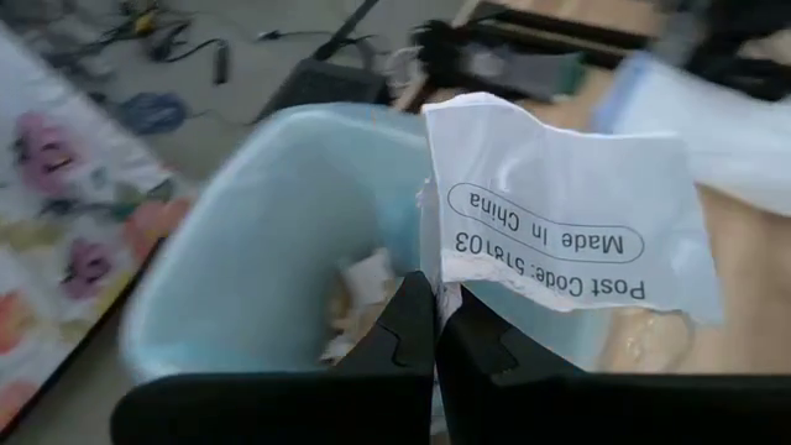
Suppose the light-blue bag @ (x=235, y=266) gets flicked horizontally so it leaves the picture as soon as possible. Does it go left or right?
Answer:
Left
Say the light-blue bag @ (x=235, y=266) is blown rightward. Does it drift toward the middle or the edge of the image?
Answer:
The middle
